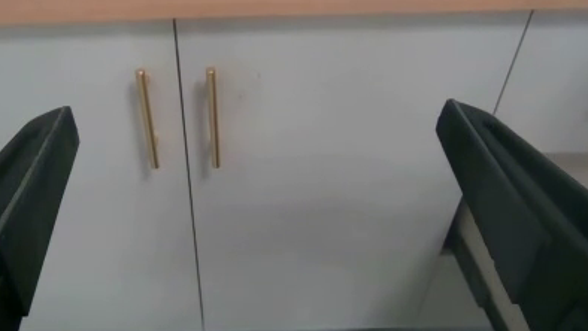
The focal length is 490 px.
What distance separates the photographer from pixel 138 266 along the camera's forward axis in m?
0.81

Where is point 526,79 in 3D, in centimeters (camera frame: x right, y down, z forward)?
(28.6, -10.8, 64.8)

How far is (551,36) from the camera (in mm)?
610

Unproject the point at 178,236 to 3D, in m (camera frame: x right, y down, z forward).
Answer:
(-0.183, 0.112, 0.765)

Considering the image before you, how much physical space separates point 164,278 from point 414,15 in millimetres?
576

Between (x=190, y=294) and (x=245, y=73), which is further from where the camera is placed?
(x=190, y=294)

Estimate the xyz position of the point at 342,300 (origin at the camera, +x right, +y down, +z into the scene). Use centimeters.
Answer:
(8.7, 24.9, 93.9)

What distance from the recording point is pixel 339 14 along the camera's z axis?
1.761 feet

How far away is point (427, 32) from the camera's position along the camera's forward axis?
1.903 ft

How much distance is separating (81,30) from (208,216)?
13.45 inches

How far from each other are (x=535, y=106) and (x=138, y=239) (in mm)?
596

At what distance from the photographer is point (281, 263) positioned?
2.767 ft

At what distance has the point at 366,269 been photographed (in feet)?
2.89

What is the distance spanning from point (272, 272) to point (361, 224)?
0.18m

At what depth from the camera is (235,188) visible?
71.1cm

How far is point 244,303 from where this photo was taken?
0.91 meters

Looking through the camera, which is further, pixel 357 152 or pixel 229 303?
pixel 229 303

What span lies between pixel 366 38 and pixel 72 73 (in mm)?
347

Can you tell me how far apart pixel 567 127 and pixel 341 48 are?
0.35 m

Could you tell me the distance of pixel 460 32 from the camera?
587 mm

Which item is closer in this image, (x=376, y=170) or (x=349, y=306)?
(x=376, y=170)

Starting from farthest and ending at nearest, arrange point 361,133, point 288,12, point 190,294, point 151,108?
point 190,294
point 361,133
point 151,108
point 288,12

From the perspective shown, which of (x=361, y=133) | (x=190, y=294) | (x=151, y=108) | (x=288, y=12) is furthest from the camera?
(x=190, y=294)
